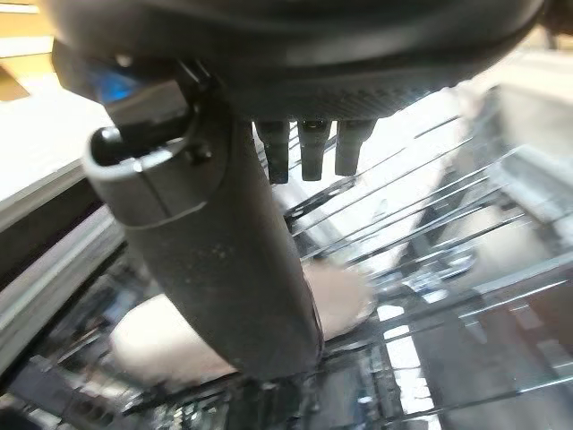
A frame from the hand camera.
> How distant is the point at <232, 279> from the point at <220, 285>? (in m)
0.003
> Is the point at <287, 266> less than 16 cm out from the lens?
yes
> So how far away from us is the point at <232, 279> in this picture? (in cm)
6.4
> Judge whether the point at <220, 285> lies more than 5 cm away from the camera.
yes
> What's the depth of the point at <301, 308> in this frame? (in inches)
3.3
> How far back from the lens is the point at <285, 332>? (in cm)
8.2
